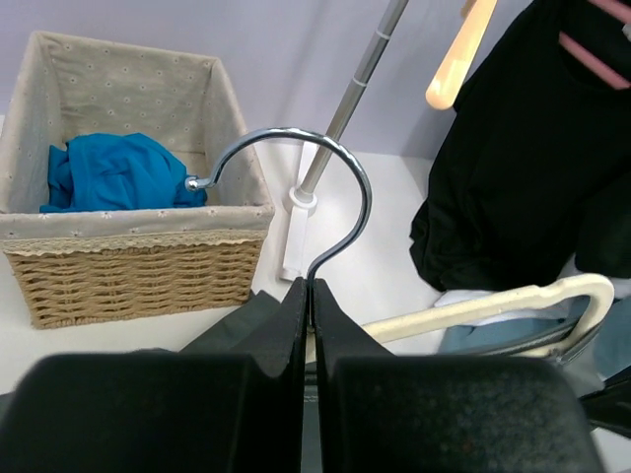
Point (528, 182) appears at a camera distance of 63 centimeters.
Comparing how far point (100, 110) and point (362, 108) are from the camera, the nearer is point (100, 110).
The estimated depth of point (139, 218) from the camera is 36 centimeters.
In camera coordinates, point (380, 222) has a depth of 74 centimeters.
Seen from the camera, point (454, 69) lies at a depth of 34 centimeters.
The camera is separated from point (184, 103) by 64 centimeters.
